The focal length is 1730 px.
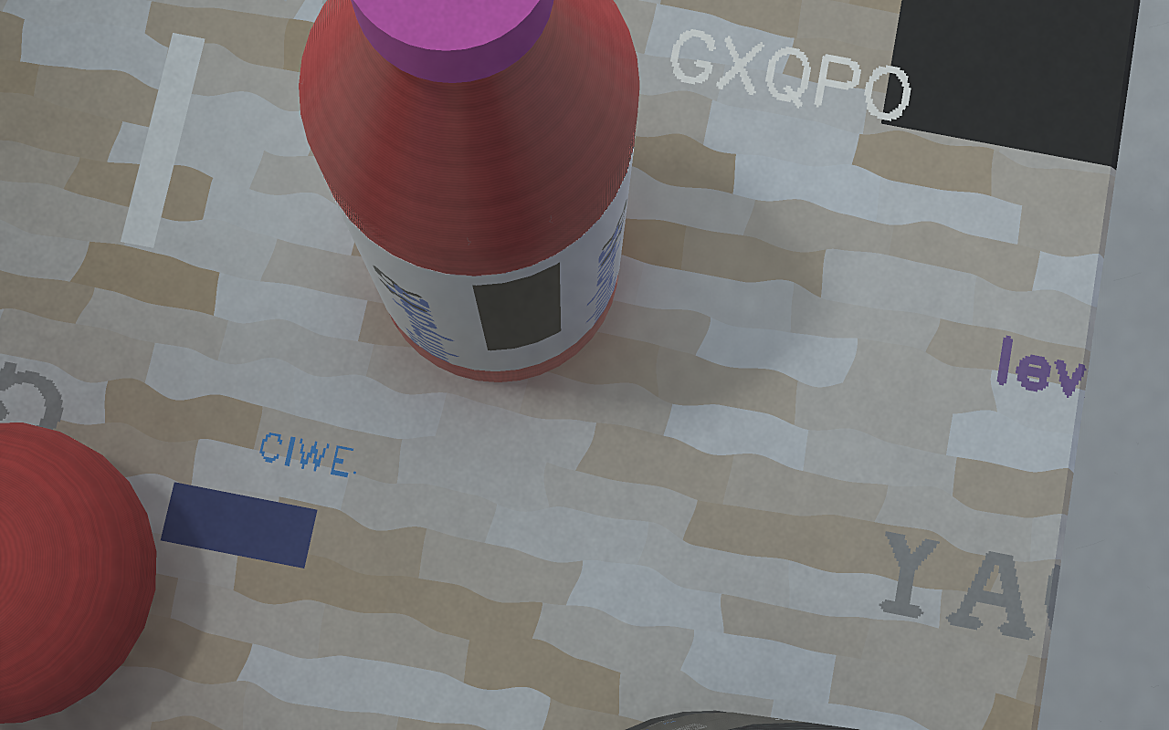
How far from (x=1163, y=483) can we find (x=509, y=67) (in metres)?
0.94

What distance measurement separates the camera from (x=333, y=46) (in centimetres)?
27.8

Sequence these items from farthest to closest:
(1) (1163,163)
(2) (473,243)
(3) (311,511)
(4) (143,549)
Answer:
(1) (1163,163) > (3) (311,511) > (4) (143,549) > (2) (473,243)

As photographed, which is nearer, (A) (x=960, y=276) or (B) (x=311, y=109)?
(B) (x=311, y=109)

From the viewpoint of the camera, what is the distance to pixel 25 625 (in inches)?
13.78

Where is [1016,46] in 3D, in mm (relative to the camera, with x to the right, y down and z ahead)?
(108, -80, 434)

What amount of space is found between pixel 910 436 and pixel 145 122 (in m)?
0.20

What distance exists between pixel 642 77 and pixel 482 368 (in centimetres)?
8.8

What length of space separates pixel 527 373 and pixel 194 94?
0.360ft

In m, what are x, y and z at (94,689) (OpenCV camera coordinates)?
(-0.106, 0.070, 0.375)

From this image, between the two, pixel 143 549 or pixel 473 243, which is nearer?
pixel 473 243

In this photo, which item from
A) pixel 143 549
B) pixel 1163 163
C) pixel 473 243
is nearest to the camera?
pixel 473 243

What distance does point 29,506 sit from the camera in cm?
35.4

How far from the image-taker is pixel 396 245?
0.984 ft

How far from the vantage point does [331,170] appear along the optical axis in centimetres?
29.1

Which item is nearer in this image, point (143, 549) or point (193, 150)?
point (143, 549)

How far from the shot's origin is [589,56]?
0.911 feet

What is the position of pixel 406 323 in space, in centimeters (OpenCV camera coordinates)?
(-3.9, -0.9, 38.1)

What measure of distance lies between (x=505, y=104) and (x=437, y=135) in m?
0.01

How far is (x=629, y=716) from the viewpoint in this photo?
0.40 metres

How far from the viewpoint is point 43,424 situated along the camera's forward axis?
0.41 meters

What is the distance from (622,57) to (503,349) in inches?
3.97

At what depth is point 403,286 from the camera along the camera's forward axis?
1.102 feet
